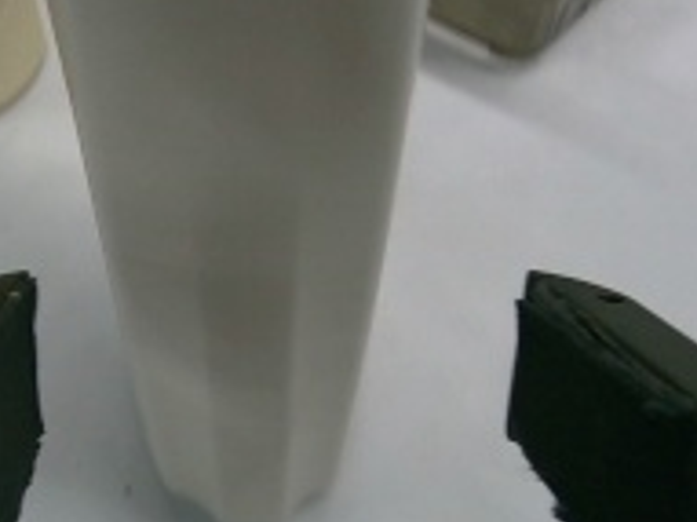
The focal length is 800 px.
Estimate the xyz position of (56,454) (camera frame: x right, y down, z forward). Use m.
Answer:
(-0.072, 0.048, 0.186)

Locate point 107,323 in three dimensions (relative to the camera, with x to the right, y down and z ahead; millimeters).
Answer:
(-65, 17, 209)

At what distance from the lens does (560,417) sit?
0.311 feet

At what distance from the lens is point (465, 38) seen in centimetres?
28.1

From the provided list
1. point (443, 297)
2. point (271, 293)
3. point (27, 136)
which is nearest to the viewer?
point (271, 293)

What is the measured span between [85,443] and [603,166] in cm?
17.3

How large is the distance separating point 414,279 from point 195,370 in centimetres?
10.5

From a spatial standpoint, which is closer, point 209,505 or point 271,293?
point 271,293

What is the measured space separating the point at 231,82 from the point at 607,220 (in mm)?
178

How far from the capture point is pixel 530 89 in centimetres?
27.5

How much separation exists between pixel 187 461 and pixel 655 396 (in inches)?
4.16

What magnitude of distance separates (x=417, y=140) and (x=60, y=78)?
0.402ft

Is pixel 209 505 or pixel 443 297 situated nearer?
pixel 209 505

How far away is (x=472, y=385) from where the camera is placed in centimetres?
20.9

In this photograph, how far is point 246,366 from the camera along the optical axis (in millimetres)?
131

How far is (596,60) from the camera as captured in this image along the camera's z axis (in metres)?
0.29

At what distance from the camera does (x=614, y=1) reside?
1.000ft

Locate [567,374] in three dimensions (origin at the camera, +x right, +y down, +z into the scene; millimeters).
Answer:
(24, 13, 93)

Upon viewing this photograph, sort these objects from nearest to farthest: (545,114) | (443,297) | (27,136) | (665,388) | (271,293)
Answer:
(665,388), (271,293), (443,297), (27,136), (545,114)

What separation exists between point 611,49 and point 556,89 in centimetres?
3.0

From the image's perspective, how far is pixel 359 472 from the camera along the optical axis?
19.2 centimetres

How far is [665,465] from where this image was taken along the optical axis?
0.08 metres
